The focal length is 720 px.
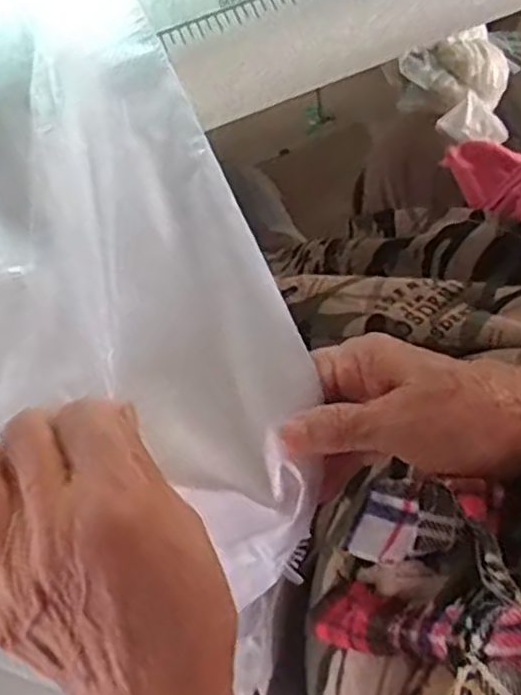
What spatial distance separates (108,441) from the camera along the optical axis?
0.263 m

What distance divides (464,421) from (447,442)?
0.011 m

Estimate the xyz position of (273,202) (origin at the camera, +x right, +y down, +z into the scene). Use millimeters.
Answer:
(17, -185, 901)

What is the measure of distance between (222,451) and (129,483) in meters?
0.085

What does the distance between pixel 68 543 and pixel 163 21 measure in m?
0.253

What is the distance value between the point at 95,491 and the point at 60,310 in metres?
0.114

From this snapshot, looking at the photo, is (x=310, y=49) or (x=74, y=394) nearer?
(x=74, y=394)

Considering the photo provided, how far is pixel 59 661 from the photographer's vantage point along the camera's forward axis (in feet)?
0.856

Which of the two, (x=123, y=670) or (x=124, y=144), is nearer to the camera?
(x=123, y=670)

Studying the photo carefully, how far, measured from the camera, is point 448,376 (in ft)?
0.985

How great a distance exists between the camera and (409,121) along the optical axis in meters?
0.560

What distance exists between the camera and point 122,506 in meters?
0.251

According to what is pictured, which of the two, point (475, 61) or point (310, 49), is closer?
point (310, 49)

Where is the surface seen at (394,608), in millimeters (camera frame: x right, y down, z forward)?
(59, 111, 324)

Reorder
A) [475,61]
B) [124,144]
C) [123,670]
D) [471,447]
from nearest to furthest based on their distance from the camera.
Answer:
[123,670] → [471,447] → [124,144] → [475,61]

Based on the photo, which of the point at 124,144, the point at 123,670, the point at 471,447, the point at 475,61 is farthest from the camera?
the point at 475,61

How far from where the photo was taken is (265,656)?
0.405m

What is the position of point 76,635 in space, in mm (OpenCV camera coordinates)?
(-59, 92, 254)

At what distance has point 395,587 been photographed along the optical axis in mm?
338

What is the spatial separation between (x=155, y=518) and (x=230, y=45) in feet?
0.763

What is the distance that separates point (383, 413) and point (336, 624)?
10.5cm

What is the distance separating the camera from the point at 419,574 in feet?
1.091

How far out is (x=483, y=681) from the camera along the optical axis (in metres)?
0.233
